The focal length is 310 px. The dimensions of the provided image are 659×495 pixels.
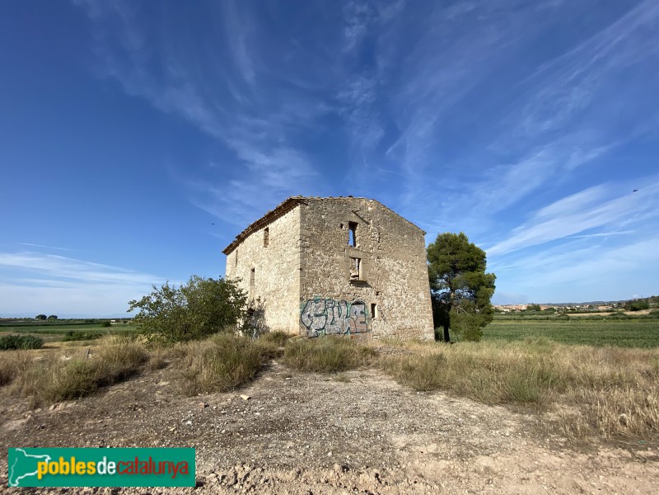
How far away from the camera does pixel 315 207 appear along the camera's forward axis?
41.4ft

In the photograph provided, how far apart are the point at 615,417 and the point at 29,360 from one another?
12632mm

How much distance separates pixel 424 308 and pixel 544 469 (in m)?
12.8

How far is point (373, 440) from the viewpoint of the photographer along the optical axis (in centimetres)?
403

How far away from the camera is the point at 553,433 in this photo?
4.08 metres

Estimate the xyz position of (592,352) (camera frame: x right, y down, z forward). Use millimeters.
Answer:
(8362, 3337, 9828)

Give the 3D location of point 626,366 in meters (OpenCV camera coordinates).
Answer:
(7.14, 2.86, 7.43)

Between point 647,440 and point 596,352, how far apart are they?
7.52m

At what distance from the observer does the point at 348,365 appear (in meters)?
8.41

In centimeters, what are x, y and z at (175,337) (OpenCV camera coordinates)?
(-558, 328, 1124)

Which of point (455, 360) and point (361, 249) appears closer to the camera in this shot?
point (455, 360)

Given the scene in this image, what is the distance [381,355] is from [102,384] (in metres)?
7.12

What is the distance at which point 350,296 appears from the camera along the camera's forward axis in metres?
12.9

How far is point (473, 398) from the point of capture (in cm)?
575

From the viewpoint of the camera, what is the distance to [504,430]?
429 cm

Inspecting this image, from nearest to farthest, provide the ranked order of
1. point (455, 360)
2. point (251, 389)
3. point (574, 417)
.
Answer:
1. point (574, 417)
2. point (251, 389)
3. point (455, 360)

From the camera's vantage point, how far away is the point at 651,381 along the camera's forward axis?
6086 millimetres

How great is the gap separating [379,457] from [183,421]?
3.17 meters

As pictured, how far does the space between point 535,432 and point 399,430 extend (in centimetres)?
180

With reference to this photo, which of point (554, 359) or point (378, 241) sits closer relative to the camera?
point (554, 359)

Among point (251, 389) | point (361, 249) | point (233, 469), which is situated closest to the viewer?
point (233, 469)

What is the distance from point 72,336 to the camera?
3588cm

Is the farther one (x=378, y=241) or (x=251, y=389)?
(x=378, y=241)
